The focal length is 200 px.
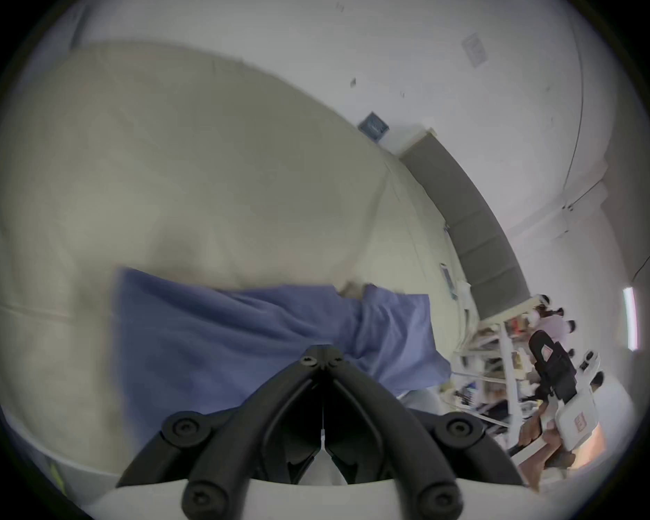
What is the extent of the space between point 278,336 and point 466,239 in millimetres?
1023

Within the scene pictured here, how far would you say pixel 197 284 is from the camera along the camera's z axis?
0.171 meters

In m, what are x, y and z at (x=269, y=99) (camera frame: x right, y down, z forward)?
(-0.196, -0.574, 0.534)

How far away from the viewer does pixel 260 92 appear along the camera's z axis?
535 millimetres

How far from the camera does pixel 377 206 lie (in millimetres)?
530

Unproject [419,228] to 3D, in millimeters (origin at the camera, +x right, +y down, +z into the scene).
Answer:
(354, -117, 678)

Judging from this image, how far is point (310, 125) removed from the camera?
0.588 meters

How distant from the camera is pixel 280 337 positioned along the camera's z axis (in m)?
0.189

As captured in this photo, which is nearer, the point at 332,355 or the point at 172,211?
the point at 332,355

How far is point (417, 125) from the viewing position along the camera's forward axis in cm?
101.3

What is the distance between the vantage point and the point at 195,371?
13.2cm

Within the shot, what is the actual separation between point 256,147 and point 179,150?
156mm

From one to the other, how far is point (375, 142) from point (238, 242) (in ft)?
4.101

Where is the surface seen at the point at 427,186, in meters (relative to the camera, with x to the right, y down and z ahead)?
(0.633, -0.454, 1.058)

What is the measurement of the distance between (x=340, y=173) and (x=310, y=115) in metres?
0.441

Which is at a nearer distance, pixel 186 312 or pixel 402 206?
pixel 186 312

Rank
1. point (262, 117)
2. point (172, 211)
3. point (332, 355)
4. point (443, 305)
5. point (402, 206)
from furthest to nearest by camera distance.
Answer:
point (402, 206) → point (443, 305) → point (262, 117) → point (172, 211) → point (332, 355)

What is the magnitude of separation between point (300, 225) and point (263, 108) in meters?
0.449

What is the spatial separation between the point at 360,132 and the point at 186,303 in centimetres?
125.9

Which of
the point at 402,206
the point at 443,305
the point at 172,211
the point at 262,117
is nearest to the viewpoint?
the point at 172,211

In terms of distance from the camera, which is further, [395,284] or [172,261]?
[395,284]

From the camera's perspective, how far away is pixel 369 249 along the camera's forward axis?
0.389 meters

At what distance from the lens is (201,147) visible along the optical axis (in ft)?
0.806
